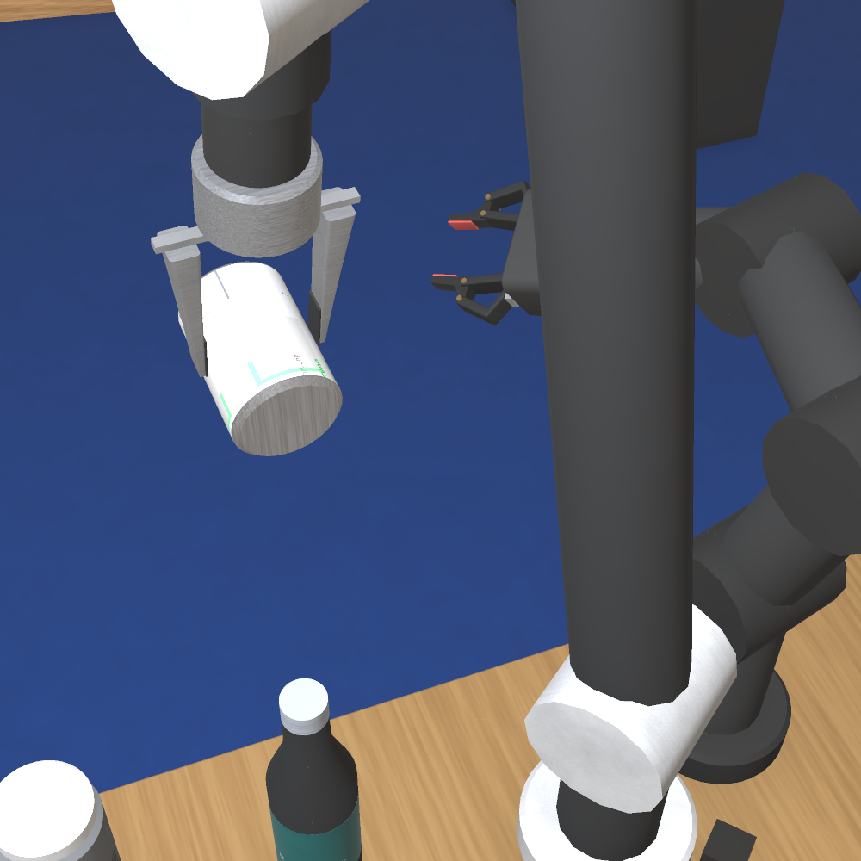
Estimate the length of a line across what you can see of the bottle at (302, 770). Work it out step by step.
Real size ≈ 5.8 cm
Edges: (266, 773), (355, 768)
Apparent size = √((355 - 266)² + (773 - 768)²) = 89 px
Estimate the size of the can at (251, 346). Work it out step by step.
Real size ≈ 12.7 cm
Edges: (213, 269), (302, 447)
Apparent size = √((302 - 213)² + (447 - 269)²) = 199 px
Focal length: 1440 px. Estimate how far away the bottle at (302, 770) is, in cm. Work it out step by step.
Depth = focal length · real size / apparent size = 1440 · 5.8 / 89 = 93.8 cm
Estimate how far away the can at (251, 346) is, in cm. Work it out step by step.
Depth = focal length · real size / apparent size = 1440 · 12.7 / 199 = 91.9 cm
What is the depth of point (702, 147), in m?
2.860
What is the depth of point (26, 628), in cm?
207.0
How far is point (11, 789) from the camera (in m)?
0.923
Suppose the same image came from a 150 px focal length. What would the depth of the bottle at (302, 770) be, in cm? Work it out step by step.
Depth = focal length · real size / apparent size = 150 · 5.8 / 89 = 9.8 cm
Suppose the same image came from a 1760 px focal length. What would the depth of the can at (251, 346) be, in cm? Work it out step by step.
Depth = focal length · real size / apparent size = 1760 · 12.7 / 199 = 112.3 cm
